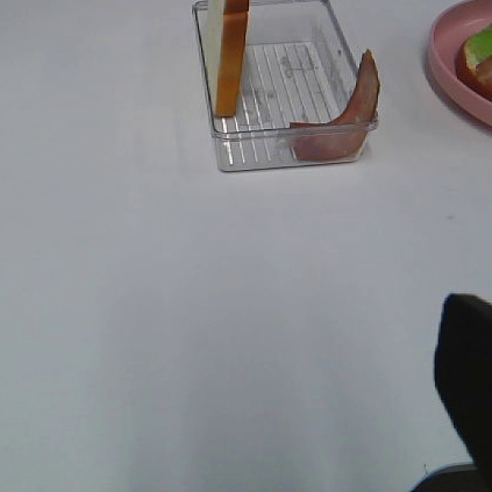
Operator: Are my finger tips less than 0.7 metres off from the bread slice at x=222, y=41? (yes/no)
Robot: Yes.
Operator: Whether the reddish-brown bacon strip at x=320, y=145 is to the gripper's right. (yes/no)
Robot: Yes.
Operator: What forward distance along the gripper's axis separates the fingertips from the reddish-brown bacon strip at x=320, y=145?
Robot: 0.354 metres.
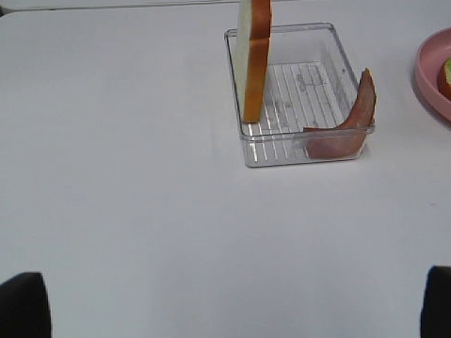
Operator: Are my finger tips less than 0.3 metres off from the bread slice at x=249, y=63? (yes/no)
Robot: No.
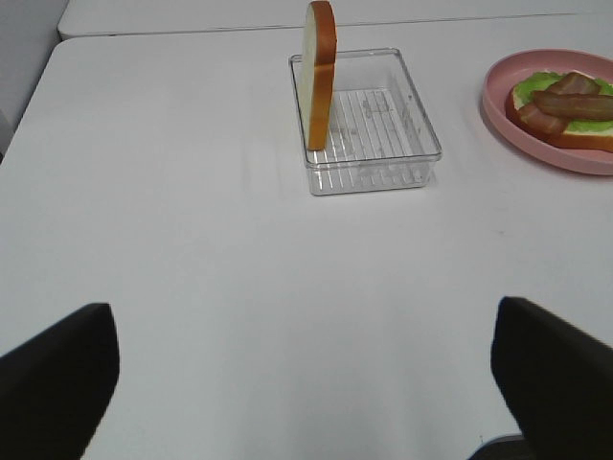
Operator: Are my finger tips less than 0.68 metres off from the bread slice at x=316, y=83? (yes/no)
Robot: Yes.
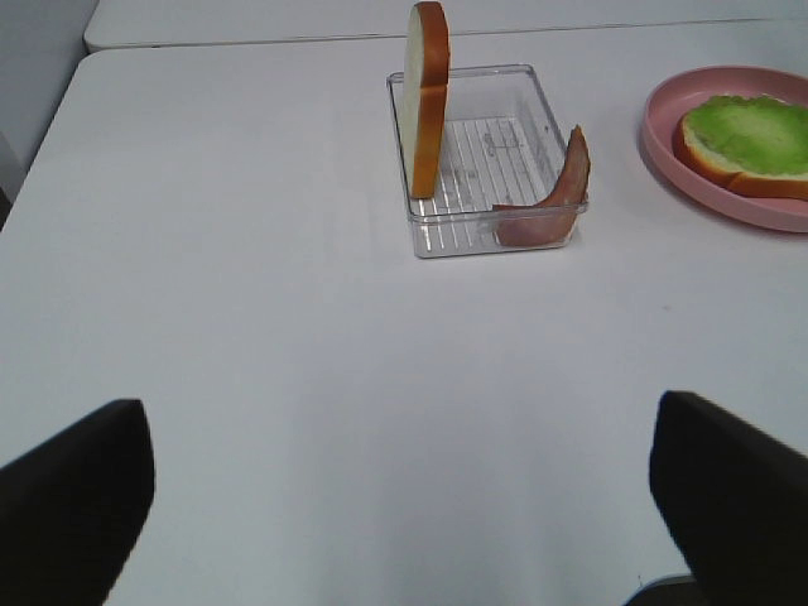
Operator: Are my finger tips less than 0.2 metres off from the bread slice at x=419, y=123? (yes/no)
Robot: No.
